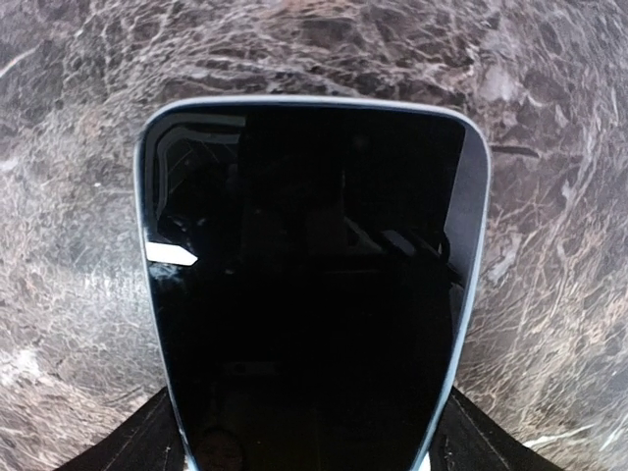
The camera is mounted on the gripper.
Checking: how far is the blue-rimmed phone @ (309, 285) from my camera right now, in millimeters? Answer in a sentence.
In this image, the depth of the blue-rimmed phone @ (309, 285) is roughly 77 millimeters.

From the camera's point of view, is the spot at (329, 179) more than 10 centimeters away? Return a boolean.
false

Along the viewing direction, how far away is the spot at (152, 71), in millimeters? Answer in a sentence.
The distance from the camera to the spot at (152, 71) is 73 millimeters.

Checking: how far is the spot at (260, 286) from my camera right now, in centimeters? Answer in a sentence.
The spot at (260, 286) has a depth from the camera of 7.7 centimeters.

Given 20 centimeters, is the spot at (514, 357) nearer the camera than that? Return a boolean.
true

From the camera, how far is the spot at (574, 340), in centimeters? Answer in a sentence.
The spot at (574, 340) has a depth from the camera of 9.4 centimeters.

